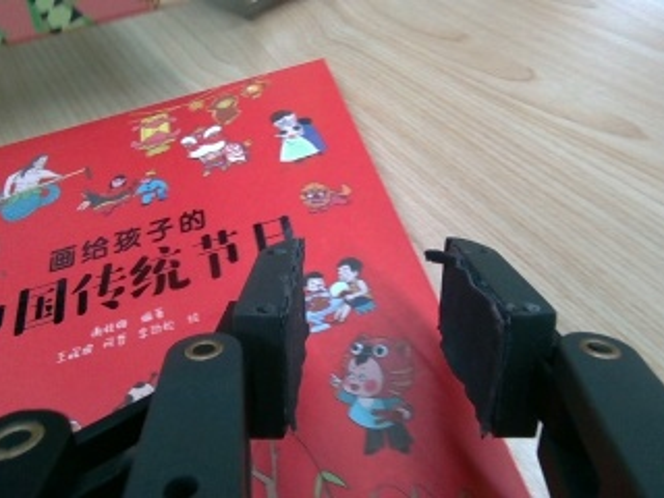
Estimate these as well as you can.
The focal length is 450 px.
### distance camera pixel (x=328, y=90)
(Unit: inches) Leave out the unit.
7.4

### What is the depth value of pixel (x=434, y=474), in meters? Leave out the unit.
0.102

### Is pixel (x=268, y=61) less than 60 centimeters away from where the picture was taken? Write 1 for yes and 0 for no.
1

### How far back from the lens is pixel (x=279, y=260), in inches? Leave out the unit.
3.4

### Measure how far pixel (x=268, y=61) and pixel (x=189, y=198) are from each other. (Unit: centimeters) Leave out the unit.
10.1

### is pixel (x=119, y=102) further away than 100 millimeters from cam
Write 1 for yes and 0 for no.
1

